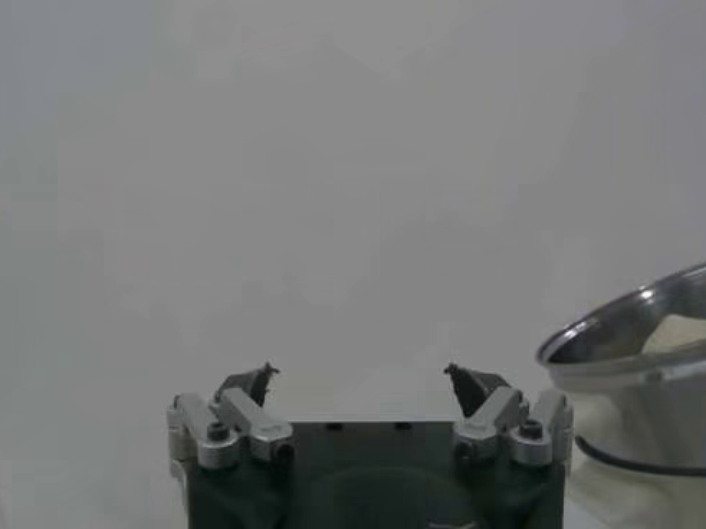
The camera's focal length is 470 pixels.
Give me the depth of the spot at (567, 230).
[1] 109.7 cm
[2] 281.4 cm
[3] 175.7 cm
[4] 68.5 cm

[4]

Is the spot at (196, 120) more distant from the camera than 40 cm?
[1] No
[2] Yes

[2]

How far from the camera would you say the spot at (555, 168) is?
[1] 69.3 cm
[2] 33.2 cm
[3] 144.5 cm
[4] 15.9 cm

[1]

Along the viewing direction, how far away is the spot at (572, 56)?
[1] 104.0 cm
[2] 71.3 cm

[2]

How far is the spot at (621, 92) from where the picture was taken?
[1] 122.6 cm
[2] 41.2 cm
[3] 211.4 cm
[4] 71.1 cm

[4]

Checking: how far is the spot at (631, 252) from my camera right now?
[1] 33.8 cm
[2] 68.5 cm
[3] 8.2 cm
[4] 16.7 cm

[2]

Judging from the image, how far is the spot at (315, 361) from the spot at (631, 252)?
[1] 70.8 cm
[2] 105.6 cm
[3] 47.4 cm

[3]

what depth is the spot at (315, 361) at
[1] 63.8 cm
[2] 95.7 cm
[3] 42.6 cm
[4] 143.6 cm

[1]

